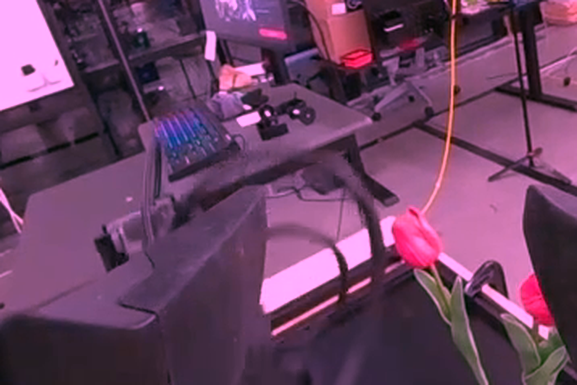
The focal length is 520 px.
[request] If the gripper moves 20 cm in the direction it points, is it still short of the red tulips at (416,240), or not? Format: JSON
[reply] {"result": true}
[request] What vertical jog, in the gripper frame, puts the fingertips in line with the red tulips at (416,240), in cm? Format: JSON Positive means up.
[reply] {"up_cm": -19.2}
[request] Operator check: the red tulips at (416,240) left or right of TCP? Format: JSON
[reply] {"result": "right"}
